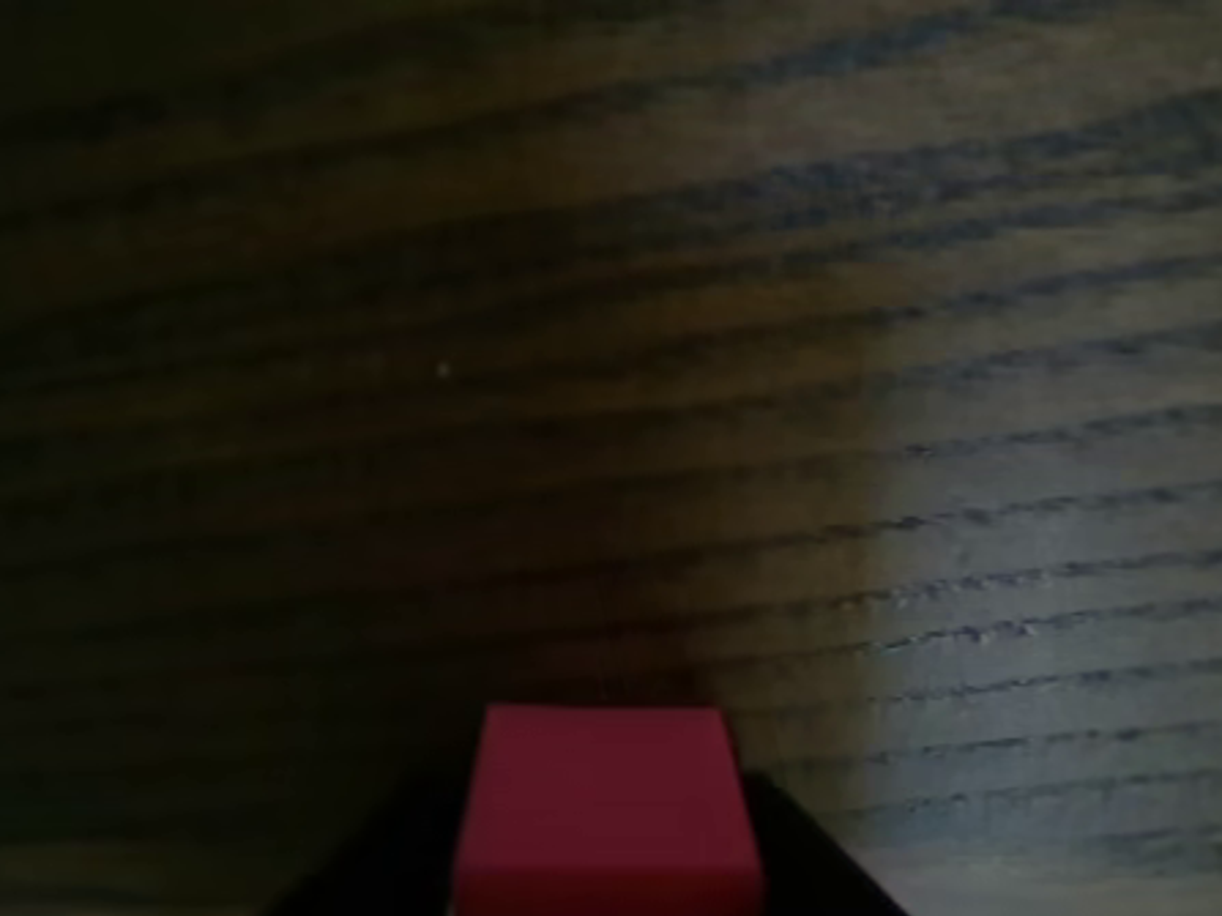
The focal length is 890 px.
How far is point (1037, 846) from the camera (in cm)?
10.4
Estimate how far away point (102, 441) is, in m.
0.093
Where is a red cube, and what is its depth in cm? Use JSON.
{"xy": [611, 887], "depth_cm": 7.1}
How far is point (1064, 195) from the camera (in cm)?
8.7
